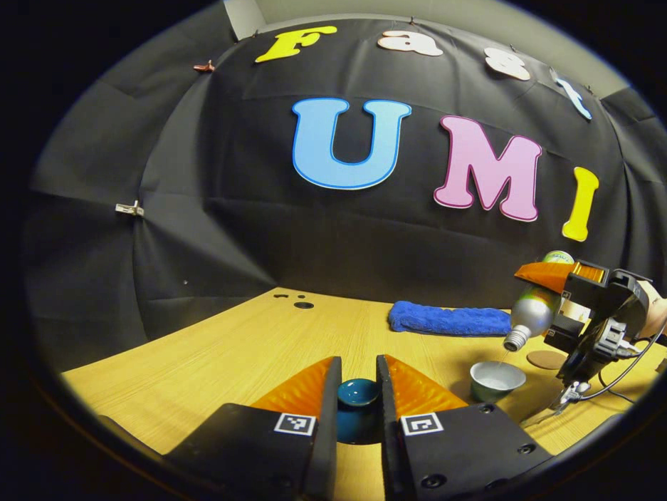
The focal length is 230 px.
From the camera, how far is the point at [238, 343]?
=> 33.0 centimeters
What's the depth of the point at [484, 239] in this frame?
=> 55.9 centimeters
Tell me how far it is between the point at [369, 217] and the point at [238, 343].
=> 47.1 centimeters
which one is more distant the point at [408, 276] or the point at [219, 362]
=> the point at [408, 276]
How far apart are the point at [465, 129] and the point at [484, 239] in real space, point to point?
=> 37.9 centimeters
Camera-to-point at [396, 90] range?
=> 50.1 centimeters
